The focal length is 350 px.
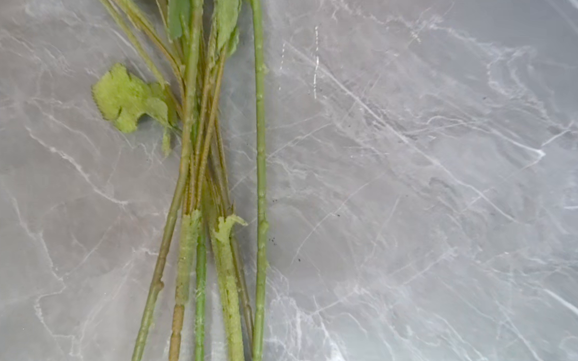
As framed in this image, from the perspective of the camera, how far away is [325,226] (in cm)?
19.9

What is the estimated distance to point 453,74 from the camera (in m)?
0.21

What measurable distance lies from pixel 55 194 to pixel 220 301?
0.12 metres

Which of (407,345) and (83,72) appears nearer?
(407,345)

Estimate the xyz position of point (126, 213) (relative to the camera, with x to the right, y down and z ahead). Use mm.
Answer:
(-99, 19, 197)

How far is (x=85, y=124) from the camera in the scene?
20.5 centimetres

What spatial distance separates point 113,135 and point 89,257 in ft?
0.24

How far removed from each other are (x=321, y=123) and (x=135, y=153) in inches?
4.45

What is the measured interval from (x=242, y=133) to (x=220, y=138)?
1.4 cm

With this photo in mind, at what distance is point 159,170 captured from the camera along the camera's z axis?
20.1 cm

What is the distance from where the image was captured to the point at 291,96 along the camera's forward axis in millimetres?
210

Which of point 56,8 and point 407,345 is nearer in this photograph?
point 407,345

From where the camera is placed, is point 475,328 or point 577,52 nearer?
point 475,328

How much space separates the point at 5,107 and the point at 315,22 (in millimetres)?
204

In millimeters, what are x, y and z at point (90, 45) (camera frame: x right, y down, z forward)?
(-129, -82, 214)

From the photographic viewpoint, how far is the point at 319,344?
7.43 inches

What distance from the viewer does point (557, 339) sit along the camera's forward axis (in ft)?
0.63

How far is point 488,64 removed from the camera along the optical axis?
0.21 meters

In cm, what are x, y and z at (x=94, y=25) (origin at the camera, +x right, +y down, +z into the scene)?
(-12.7, -9.4, 21.6)

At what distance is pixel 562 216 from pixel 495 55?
0.288 feet

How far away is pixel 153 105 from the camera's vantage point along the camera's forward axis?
0.18m
